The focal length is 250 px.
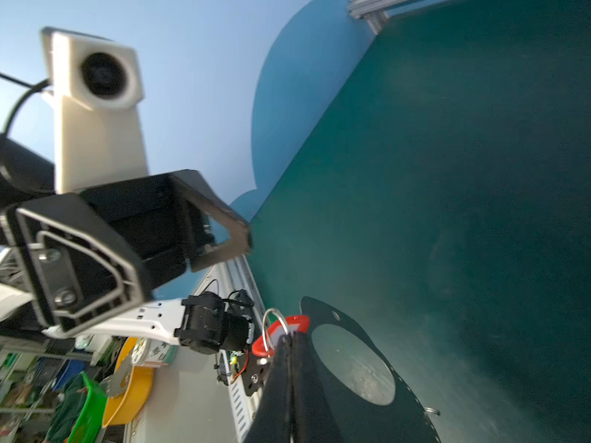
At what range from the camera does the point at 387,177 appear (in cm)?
44.1

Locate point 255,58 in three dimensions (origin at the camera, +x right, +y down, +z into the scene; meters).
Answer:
(-0.100, -0.381, 0.591)

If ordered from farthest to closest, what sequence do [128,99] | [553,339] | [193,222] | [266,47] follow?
[266,47], [553,339], [193,222], [128,99]

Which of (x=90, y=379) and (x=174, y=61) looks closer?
(x=174, y=61)

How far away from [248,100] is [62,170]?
0.569m

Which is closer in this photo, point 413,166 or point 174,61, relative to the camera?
point 413,166

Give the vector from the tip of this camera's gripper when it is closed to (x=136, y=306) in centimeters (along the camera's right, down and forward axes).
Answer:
(-5.9, -1.2, 0.1)

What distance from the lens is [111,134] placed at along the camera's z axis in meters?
0.132

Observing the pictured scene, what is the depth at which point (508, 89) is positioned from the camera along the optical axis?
0.349 meters

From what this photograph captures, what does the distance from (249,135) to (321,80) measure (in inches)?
9.74

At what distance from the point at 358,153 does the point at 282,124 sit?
0.870 feet

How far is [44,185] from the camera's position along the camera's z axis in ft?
0.541

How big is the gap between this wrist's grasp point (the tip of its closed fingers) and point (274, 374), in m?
0.023

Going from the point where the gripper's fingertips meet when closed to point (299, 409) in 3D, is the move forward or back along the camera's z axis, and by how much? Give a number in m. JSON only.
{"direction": "back", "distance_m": 0.033}

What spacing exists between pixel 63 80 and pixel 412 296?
38.1 cm

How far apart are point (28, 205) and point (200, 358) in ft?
2.050

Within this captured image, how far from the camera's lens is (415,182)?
0.398 metres

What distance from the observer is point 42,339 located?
33.5cm

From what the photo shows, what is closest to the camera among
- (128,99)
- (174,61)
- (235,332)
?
(128,99)

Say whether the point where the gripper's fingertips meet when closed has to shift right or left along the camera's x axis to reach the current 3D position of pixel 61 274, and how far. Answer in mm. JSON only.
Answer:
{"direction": "left", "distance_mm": 104}

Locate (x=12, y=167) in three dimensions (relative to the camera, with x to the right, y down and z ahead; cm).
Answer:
(-18.3, -3.2, 15.3)

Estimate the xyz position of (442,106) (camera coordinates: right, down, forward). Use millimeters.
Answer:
(248, -184, 416)

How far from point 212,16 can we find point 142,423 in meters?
0.983

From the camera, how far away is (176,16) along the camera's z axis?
497 mm

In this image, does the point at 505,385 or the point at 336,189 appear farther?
the point at 336,189

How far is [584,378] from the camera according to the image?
0.223 meters

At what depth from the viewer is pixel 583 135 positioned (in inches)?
10.81
